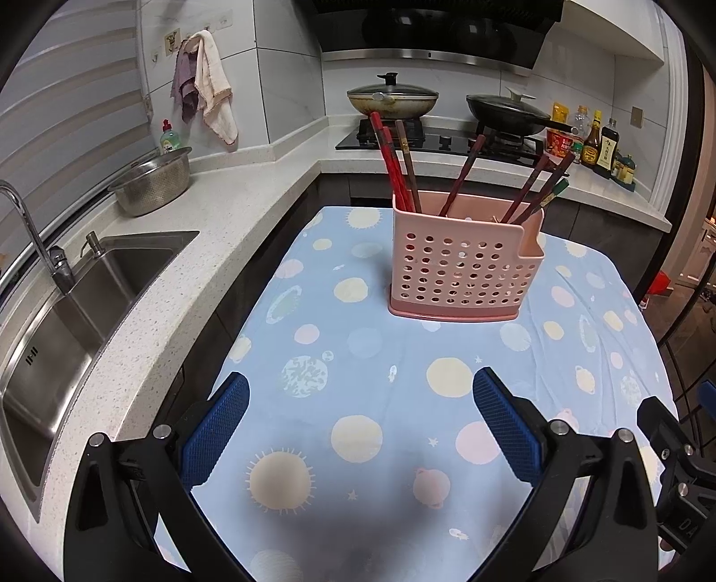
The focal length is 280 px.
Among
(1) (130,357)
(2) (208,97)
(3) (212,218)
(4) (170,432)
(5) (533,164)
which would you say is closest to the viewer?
(4) (170,432)

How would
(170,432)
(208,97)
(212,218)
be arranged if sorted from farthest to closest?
(208,97) > (212,218) > (170,432)

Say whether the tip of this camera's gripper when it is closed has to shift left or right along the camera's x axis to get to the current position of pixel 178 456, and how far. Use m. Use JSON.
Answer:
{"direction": "left", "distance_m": 0.052}

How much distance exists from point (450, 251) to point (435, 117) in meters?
1.051

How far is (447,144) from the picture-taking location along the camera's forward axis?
28.57 inches

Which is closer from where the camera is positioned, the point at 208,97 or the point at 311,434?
the point at 311,434

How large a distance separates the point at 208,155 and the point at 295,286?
651 millimetres

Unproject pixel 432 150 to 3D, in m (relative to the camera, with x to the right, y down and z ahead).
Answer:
(0.214, -0.408, 0.711)

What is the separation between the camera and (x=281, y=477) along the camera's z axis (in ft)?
0.679

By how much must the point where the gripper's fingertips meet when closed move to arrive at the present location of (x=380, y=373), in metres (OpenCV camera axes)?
(0.024, 0.055, 0.158)

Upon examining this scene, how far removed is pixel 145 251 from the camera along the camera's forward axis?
435 millimetres

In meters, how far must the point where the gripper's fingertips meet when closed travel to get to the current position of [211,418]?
0.074

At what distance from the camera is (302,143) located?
2.801 feet

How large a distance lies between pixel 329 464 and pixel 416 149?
787 mm

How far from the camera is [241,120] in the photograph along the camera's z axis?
622 mm

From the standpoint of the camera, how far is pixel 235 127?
0.632 metres

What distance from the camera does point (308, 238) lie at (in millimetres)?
488

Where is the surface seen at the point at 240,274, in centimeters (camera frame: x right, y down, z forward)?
(-18.9, -2.6, 40.9)

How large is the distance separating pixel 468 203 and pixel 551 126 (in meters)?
0.618

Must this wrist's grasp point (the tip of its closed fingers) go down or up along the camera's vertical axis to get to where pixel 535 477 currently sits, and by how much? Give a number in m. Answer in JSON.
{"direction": "down", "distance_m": 0.019}

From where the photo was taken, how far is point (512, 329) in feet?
1.054

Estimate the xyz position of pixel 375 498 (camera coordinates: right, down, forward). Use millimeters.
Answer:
(15, 184, 192)

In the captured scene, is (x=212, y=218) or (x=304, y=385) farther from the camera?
(x=212, y=218)

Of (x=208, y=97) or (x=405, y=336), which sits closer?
(x=405, y=336)

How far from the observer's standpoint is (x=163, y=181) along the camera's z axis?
0.523 m

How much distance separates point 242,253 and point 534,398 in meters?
0.443

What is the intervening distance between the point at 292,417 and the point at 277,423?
0.055ft
